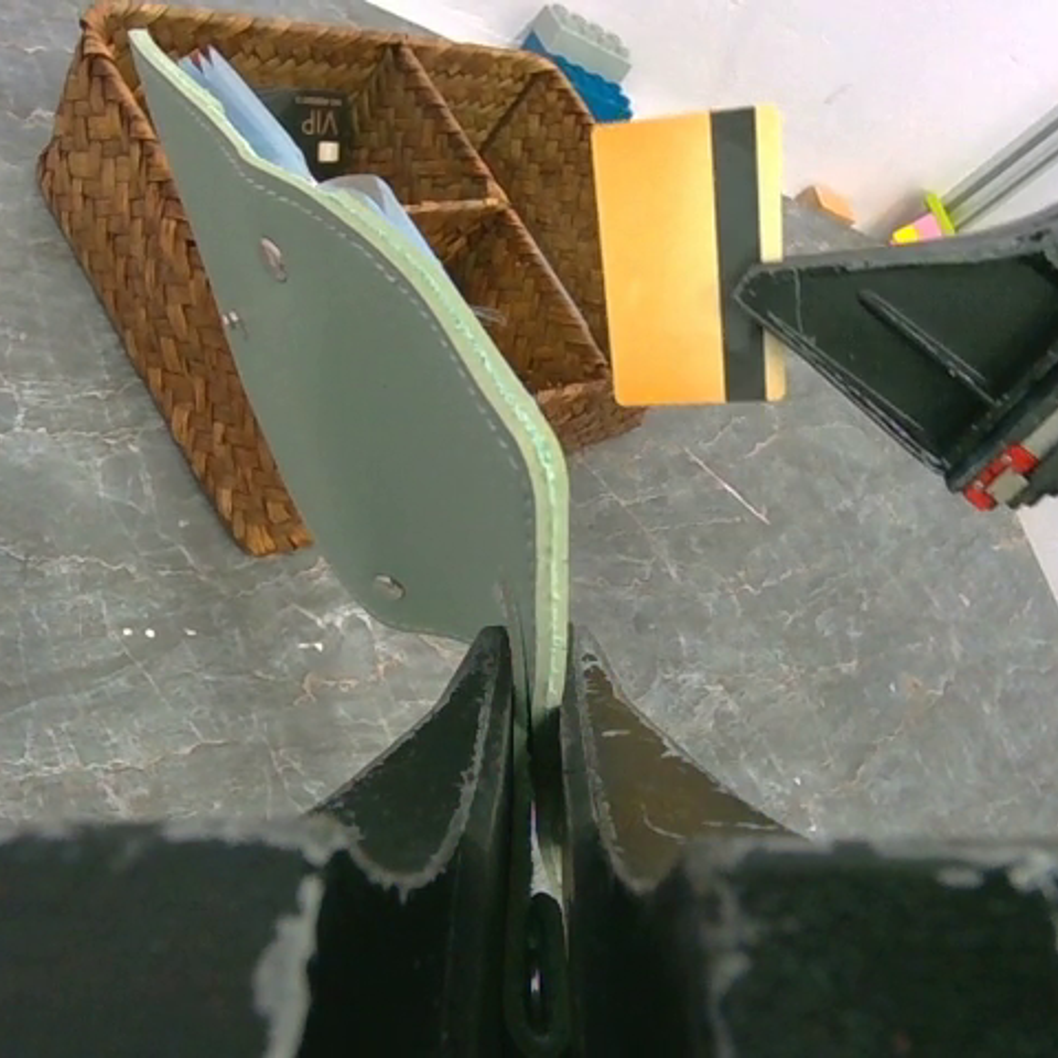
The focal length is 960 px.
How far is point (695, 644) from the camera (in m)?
0.480
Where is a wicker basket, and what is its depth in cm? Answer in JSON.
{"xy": [468, 186], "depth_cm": 42.6}
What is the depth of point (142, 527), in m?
0.335
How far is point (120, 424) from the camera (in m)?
0.348
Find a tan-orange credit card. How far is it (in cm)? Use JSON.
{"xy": [688, 170], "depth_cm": 27.5}
